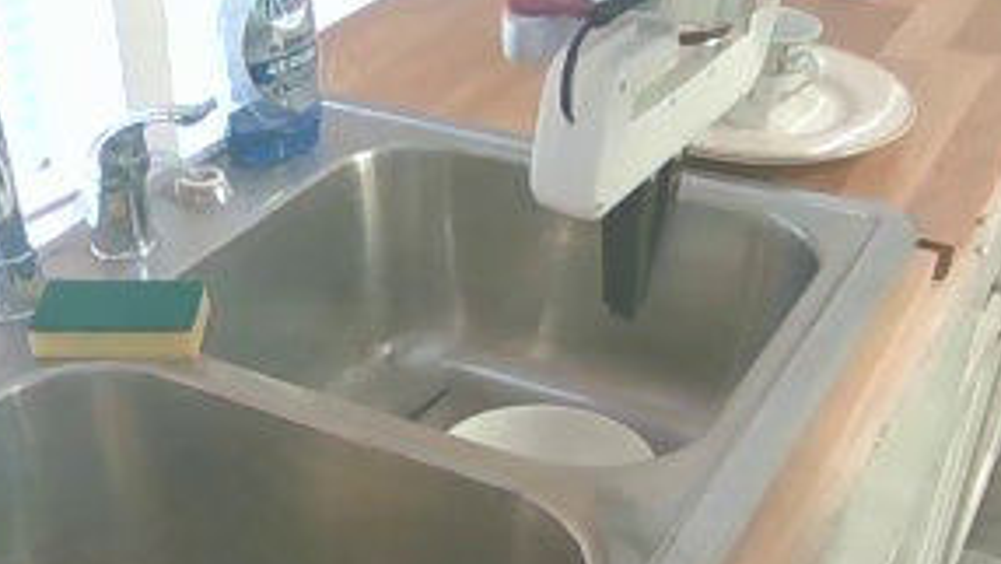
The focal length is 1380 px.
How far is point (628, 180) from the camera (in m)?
0.652
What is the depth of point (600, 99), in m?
0.606
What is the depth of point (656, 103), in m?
0.650
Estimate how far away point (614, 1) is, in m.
0.614
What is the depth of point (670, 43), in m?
0.639
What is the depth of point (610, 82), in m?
0.604
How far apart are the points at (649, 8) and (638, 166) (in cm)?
7.3
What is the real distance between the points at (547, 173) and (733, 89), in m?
0.159
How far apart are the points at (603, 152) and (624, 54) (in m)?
0.043
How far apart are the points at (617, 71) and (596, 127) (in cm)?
2.6
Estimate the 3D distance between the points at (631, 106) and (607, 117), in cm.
3.0
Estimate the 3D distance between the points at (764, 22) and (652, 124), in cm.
12.7
